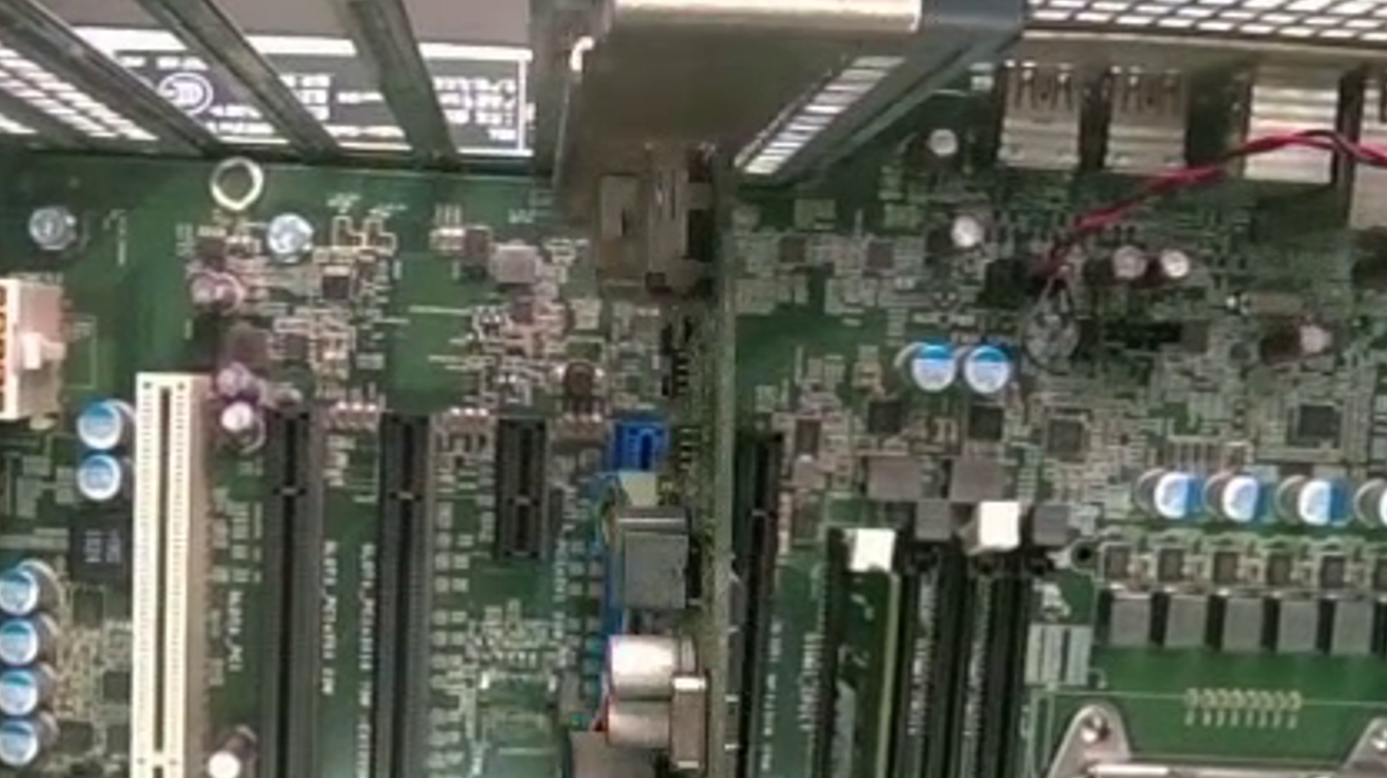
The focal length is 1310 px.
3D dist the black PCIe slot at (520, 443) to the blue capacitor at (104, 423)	72 millimeters
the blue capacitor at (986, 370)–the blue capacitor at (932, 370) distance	10 millimeters
